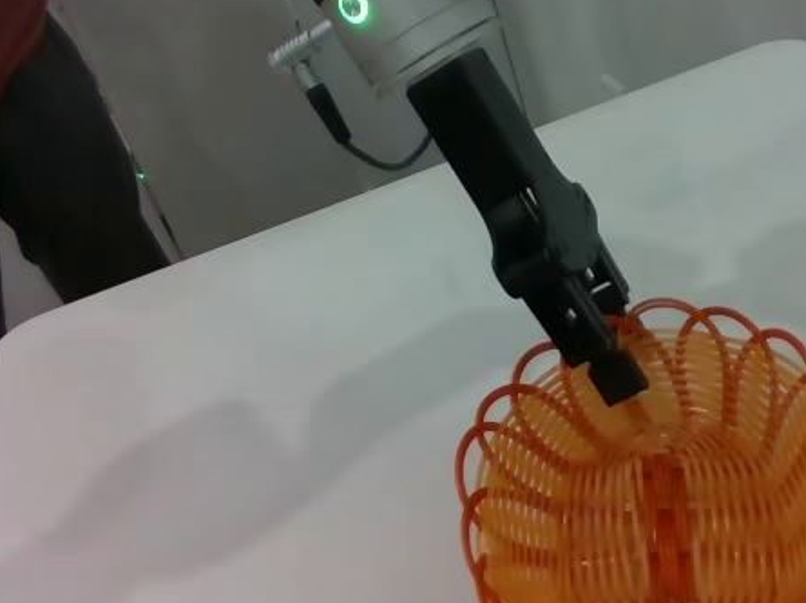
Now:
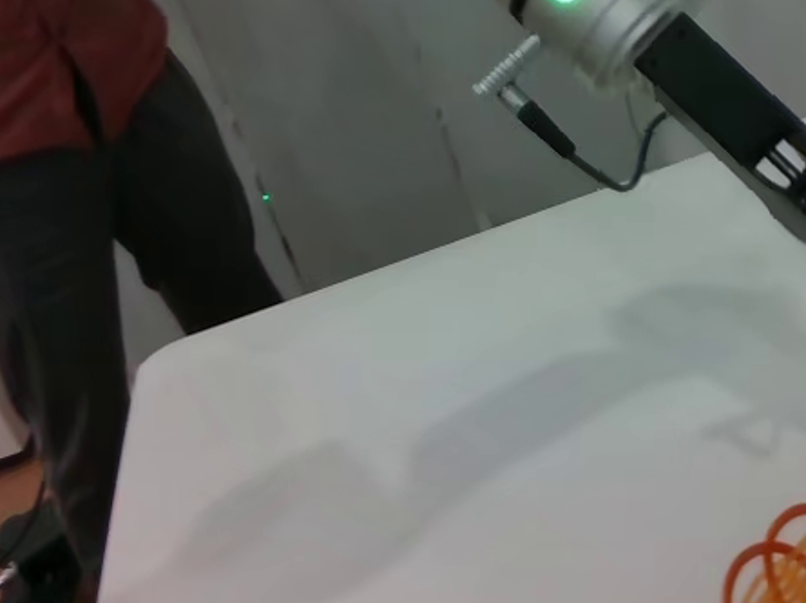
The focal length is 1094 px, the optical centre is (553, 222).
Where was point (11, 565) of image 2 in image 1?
out of view
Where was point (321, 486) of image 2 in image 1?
[186, 456]
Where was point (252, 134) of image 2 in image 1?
[123, 109]
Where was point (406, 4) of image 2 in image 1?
out of view
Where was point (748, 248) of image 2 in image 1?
[618, 203]
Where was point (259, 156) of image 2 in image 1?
[132, 132]
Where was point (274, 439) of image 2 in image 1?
[137, 412]
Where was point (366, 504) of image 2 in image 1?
[233, 471]
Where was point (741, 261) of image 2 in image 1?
[611, 216]
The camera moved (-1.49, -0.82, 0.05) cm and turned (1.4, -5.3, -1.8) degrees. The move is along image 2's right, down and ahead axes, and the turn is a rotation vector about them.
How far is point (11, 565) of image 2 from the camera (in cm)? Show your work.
Same point in image 1: out of view, so can't triangulate
Depth by eye ≈ 132.9 cm
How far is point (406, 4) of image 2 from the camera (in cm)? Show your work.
Same point in image 1: out of view, so can't triangulate
Depth by eye ≈ 163.5 cm
